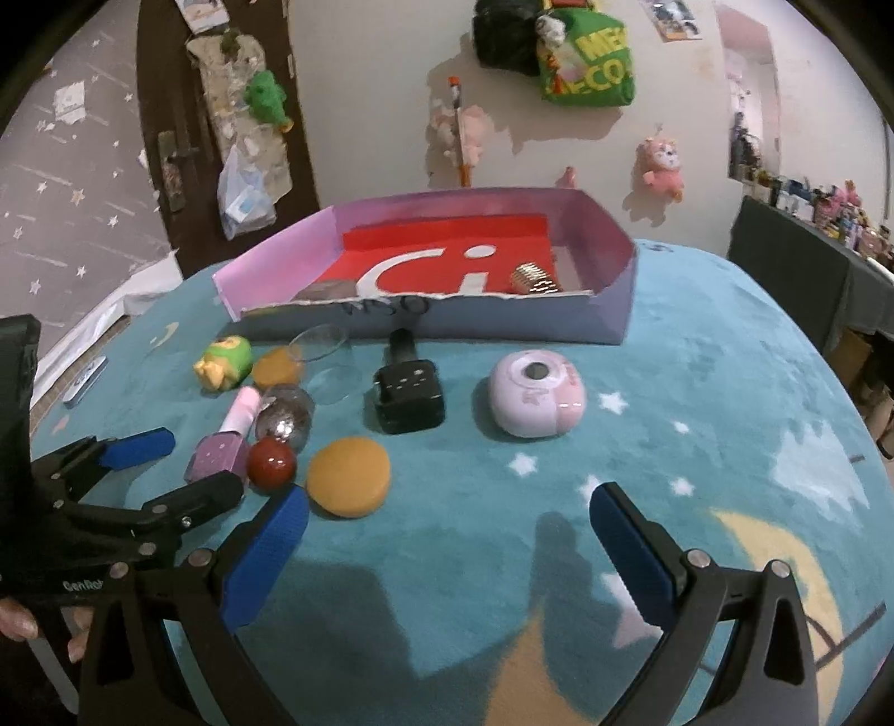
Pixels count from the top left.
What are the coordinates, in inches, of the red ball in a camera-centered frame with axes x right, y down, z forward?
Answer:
(-3.2, 1.3, 5.5)
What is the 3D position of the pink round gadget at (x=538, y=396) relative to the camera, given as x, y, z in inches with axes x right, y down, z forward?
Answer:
(1.6, 0.2, 5.8)
